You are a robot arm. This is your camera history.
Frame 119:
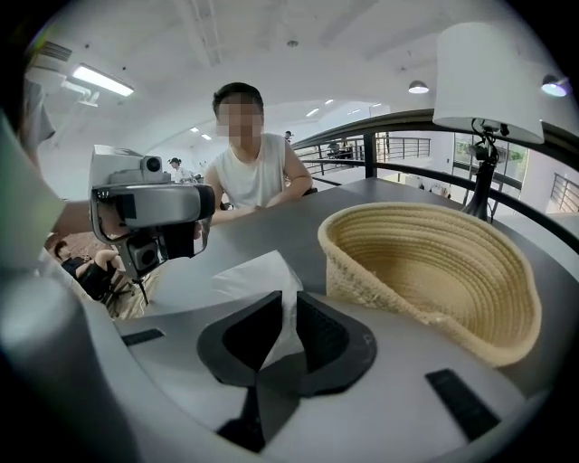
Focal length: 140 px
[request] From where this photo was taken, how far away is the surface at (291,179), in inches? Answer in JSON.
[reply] {"result_in": 24.8}
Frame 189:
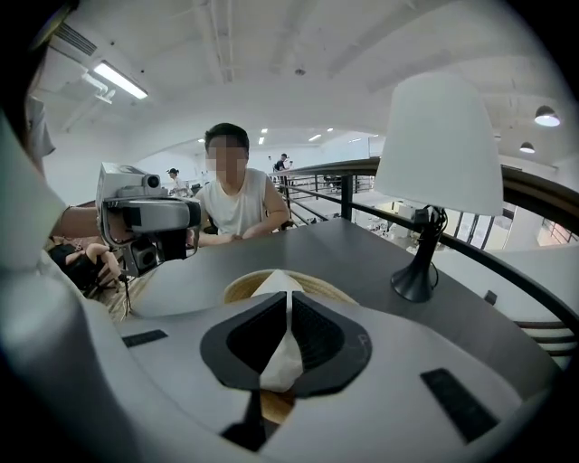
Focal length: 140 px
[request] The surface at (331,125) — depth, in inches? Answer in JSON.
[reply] {"result_in": 108.0}
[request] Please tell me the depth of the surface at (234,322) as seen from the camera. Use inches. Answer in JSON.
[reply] {"result_in": 2.5}
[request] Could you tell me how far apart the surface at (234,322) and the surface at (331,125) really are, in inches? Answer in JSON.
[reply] {"result_in": 150.7}
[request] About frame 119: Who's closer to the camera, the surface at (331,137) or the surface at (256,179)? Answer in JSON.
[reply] {"result": "surface at (256,179)"}
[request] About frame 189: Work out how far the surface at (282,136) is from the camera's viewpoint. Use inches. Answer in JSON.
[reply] {"result_in": 165.2}
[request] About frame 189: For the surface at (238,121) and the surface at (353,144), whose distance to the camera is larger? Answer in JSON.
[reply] {"result": "surface at (353,144)"}
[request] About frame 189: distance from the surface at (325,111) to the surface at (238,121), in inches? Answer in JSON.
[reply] {"result_in": 78.5}
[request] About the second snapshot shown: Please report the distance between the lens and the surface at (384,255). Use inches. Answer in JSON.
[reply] {"result_in": 13.3}
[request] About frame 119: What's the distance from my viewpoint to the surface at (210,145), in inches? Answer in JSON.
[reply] {"result_in": 148.9}
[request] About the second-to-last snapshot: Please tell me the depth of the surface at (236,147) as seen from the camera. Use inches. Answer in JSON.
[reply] {"result_in": 19.2}
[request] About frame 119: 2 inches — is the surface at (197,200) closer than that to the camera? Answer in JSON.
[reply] {"result": false}
